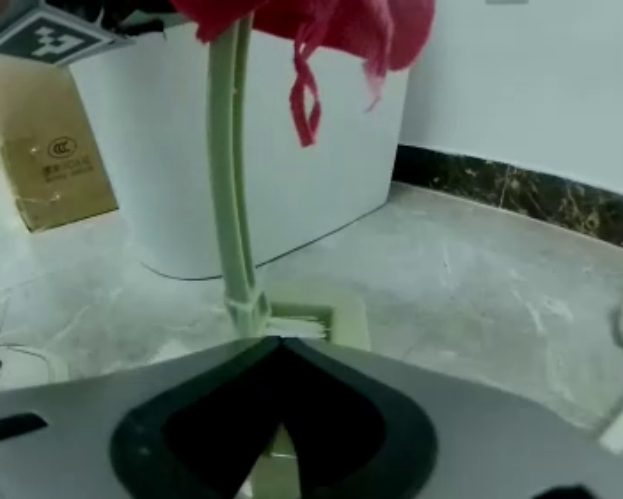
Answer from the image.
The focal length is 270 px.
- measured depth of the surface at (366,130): 40 cm
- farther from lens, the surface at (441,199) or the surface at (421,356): The surface at (441,199)
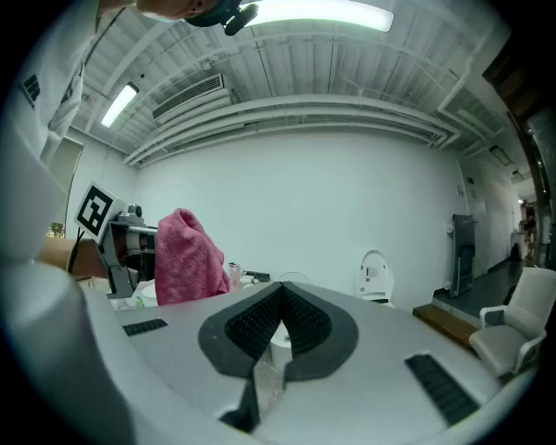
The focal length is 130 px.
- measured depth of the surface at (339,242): 137 cm
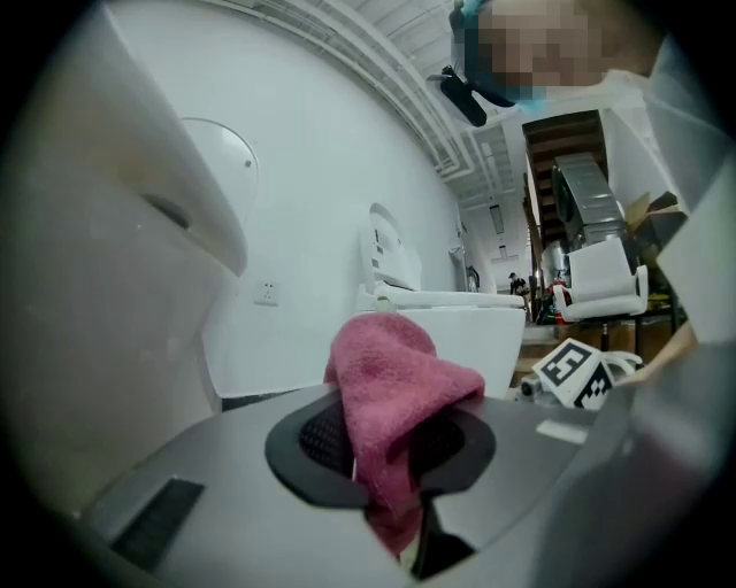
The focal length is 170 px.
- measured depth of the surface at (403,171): 144 cm
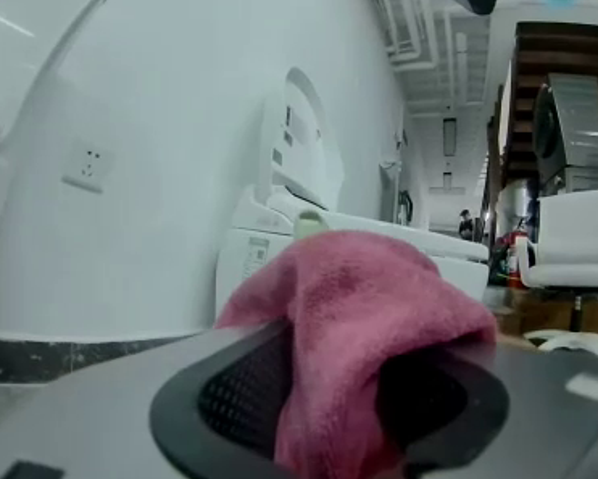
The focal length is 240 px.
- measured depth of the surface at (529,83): 163 cm
